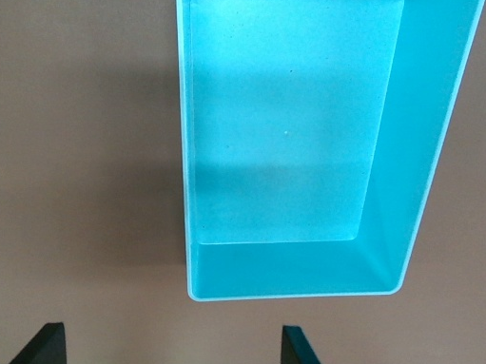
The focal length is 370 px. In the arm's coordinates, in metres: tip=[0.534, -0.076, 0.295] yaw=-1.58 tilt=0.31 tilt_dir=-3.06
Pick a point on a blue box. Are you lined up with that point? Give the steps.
Blue box: pixel (426, 171)
Spot straight below the gripper: (181, 147)
Gap right in the image ≈ 0.238 m
Gap up in the image ≈ 0.000 m
Image right, in the arm's axes = (cos(yaw), sin(yaw)) = (cos(-1.58), sin(-1.58)) = (-0.009, -1.000)
Image up, in the arm's axes = (-sin(yaw), cos(yaw)) = (1.000, -0.009)
Move = gap right × image right + gap up × image up = 0.238 × (-0.009, -1.000) + 0.000 × (1.000, -0.009) = (-0.002, -0.238) m
New position = tip + move = (0.534, -0.076) + (-0.002, -0.238) = (0.532, -0.314) m
Distance to move = √((-0.002)² + (-0.238)²) = 0.238 m
Lined up (within 0.02 m)? 0.238 ≥ 0.02, so no
